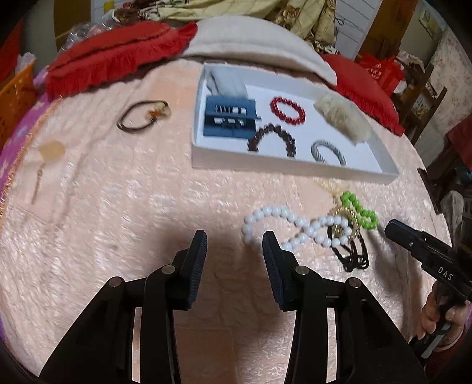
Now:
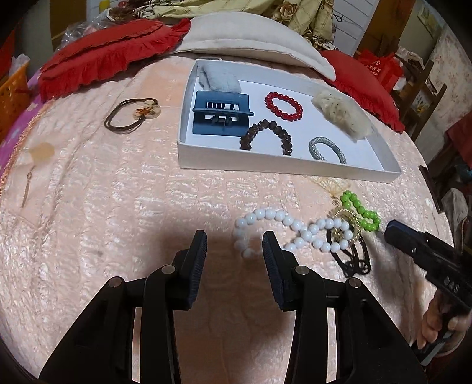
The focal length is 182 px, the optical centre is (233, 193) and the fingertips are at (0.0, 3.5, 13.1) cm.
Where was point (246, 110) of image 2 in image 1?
[253, 114]
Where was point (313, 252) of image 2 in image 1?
[315, 247]
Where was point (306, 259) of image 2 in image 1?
[308, 254]
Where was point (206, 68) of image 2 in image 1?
[214, 73]
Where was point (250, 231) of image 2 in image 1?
[257, 226]
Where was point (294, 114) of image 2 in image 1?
[297, 118]
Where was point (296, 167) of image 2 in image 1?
[299, 169]
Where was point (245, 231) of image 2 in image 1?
[253, 227]
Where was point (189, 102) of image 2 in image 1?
[198, 105]
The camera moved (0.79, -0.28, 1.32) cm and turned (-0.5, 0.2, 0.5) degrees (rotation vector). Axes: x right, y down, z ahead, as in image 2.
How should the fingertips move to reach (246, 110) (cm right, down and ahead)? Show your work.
Match in image 1: (253, 114)
Lens distortion: small
Without the rotation = (253, 114) rotated by (0.5, -0.2, -0.5) degrees = (252, 112)
Shift in x = 252 - 246 = 6 px, too small to triangulate
Estimated depth ≈ 19.1 cm
Right of the camera ≈ 1.4 cm
Down from the camera ≈ -9.4 cm
From the fingertips = (right, down, depth) - fingertips = (1.4, -9.4, 19.1) - (0.0, 3.5, 13.1) = (1.4, -12.9, 6.0) cm
If I closed now, would that point be between the fingertips? no
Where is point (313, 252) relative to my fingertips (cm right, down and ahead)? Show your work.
Match in image 1: (315, 247)
Lens distortion: too large to triangulate
Estimated depth ≈ 14.7 cm
Right of the camera ≈ 7.2 cm
Down from the camera ≈ 5.4 cm
From the fingertips = (right, down, depth) - fingertips = (7.2, 5.4, 14.7) - (0.0, 3.5, 13.1) = (7.2, 1.9, 1.6) cm
If I closed now, would that point be between the fingertips? no
